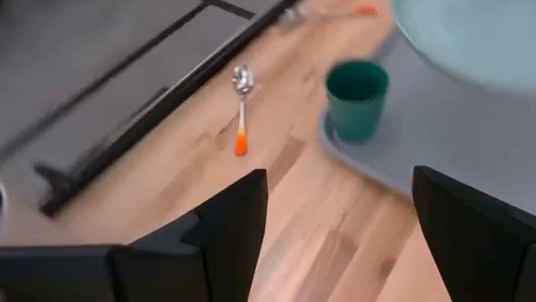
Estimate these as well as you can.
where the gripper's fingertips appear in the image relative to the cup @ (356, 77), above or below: below
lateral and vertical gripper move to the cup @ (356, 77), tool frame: right: 2.0in, down: 1.2in
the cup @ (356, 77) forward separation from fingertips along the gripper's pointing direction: 12.6in
